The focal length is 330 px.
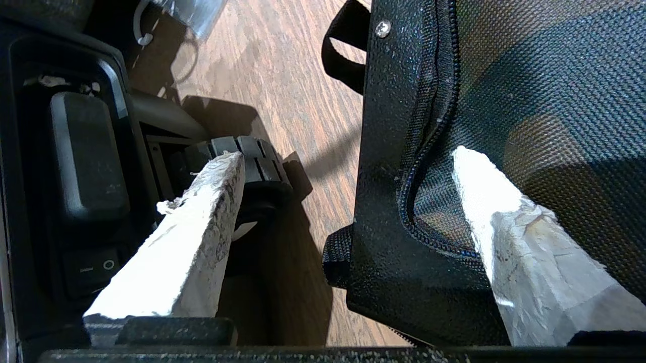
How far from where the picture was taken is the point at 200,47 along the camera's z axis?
450mm

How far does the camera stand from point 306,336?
0.358m

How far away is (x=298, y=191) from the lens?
1.158 feet

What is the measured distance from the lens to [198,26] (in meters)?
0.450

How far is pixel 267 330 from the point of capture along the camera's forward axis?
1.280 feet

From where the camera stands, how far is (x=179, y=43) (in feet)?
1.583

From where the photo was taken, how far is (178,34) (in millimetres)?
483

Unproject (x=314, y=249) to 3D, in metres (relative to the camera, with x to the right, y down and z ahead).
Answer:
(-0.011, 0.070, 0.344)

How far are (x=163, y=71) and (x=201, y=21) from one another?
12.3cm

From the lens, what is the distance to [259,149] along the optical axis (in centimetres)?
33.2

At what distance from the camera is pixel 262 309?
383 mm

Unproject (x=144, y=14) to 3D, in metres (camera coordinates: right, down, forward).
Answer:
(-0.306, -0.289, 0.546)

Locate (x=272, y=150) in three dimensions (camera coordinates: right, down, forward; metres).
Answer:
(-0.056, -0.036, 0.351)
